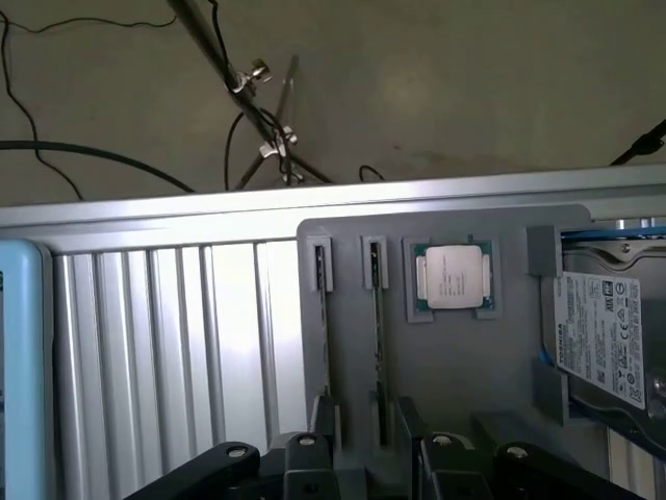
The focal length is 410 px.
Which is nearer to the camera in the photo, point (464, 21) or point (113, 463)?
point (113, 463)

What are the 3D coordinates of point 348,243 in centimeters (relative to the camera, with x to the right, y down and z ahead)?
(1.1, -0.8, 28.5)

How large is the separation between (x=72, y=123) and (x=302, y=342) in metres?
1.240

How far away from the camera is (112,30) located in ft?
3.884

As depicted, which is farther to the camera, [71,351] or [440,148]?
[440,148]

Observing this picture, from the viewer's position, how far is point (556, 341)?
263mm

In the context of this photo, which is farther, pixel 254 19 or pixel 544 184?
pixel 254 19

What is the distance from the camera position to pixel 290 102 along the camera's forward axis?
117.2 centimetres

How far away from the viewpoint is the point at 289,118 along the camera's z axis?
1.172m

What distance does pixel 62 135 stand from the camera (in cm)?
118.1

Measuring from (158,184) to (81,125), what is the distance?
28.9 centimetres

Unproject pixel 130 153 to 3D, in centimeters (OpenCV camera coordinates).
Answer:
(-58.3, -29.3, 117.6)

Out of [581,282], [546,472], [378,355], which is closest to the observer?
[546,472]

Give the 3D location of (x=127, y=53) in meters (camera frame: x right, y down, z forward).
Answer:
(-0.597, -0.586, 1.181)

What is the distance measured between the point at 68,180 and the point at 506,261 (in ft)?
4.186

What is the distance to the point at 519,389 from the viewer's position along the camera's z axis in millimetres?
288

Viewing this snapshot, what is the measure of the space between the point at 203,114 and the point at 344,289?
105.7 centimetres

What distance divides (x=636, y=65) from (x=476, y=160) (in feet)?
1.773

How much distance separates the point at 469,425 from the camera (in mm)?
288

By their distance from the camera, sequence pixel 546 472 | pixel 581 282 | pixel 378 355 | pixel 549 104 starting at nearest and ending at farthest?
1. pixel 546 472
2. pixel 581 282
3. pixel 378 355
4. pixel 549 104

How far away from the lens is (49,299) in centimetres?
28.1

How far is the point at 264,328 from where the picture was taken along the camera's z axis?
0.987ft

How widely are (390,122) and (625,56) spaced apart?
0.706m
